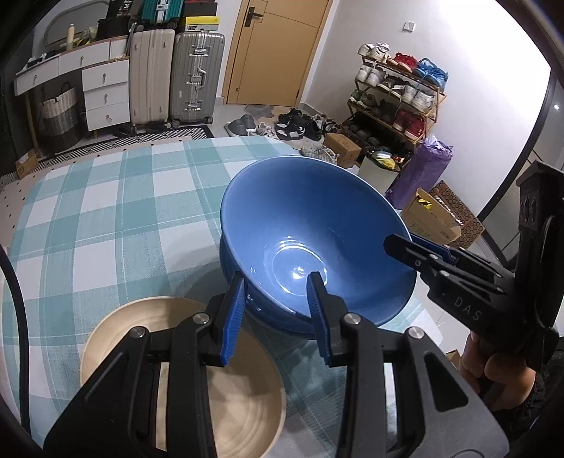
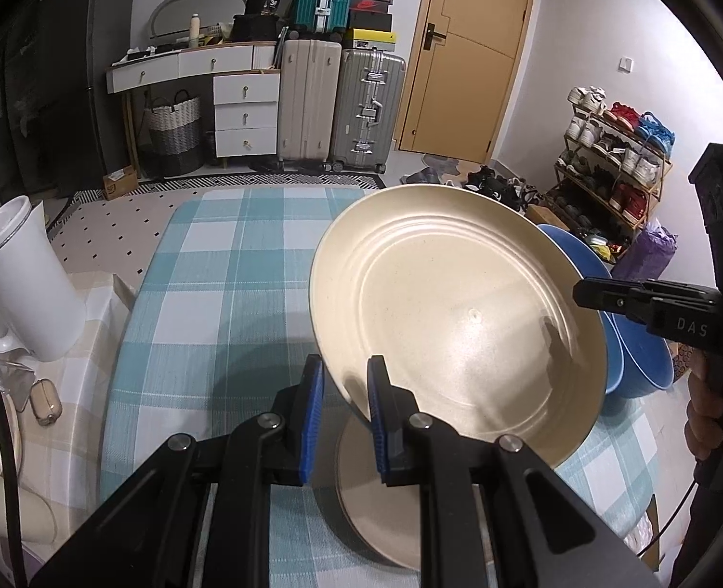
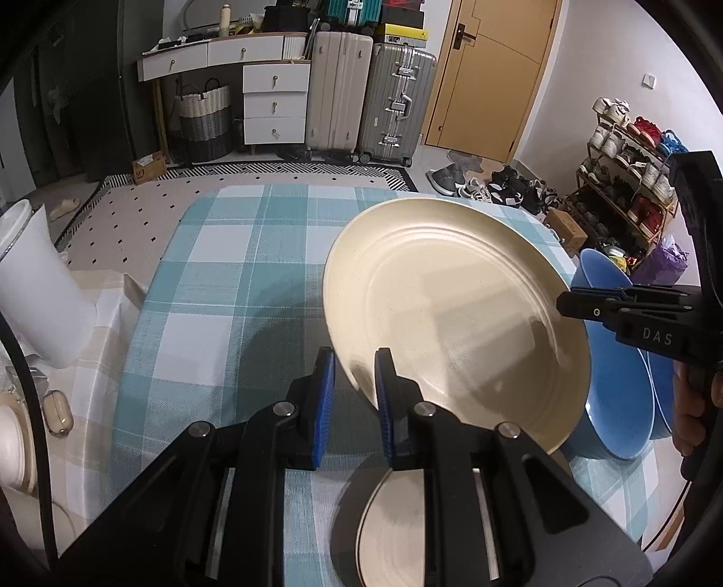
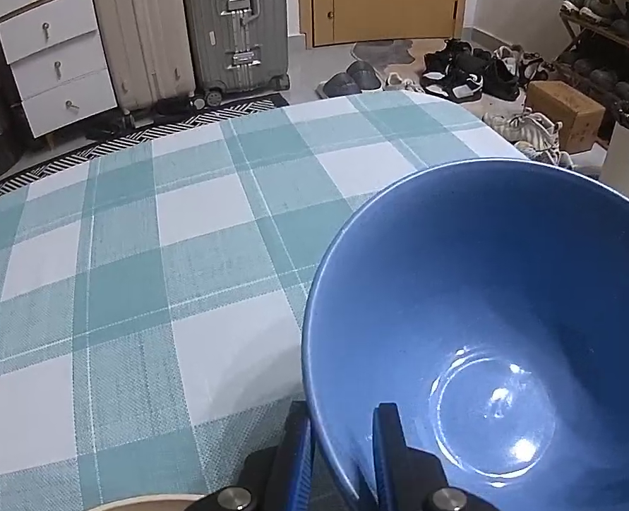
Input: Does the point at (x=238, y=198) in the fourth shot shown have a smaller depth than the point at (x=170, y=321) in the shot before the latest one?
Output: no
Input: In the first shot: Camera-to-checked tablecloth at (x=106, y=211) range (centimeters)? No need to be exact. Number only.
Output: 33
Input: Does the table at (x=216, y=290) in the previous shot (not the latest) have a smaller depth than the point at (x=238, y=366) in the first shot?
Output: no
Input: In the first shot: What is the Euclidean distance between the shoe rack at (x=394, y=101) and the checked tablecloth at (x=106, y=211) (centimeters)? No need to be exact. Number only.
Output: 212
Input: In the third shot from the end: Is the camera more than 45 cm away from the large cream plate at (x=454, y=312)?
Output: no
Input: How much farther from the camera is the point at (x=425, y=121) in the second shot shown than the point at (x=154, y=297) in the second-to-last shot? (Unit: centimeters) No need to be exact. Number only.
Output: 208
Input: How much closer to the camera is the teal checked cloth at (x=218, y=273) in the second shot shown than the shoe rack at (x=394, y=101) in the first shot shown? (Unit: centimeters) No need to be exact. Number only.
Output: 111
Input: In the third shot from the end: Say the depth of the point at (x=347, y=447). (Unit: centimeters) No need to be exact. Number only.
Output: 26
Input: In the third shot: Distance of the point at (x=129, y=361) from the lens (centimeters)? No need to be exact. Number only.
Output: 23
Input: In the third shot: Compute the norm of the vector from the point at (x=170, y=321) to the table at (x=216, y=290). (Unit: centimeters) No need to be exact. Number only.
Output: 7
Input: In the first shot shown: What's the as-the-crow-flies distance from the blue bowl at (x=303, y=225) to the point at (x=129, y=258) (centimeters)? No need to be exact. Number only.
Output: 28
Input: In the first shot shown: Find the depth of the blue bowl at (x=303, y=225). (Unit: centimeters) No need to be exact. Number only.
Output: 21
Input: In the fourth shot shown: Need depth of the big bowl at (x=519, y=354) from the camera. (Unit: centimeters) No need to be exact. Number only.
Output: 18
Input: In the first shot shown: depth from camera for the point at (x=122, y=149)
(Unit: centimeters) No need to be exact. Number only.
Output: 132
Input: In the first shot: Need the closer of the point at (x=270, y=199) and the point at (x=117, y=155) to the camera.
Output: point at (x=270, y=199)
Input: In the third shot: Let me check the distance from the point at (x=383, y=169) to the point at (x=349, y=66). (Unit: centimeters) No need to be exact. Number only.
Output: 80
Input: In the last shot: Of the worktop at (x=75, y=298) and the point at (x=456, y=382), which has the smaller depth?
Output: point at (x=456, y=382)
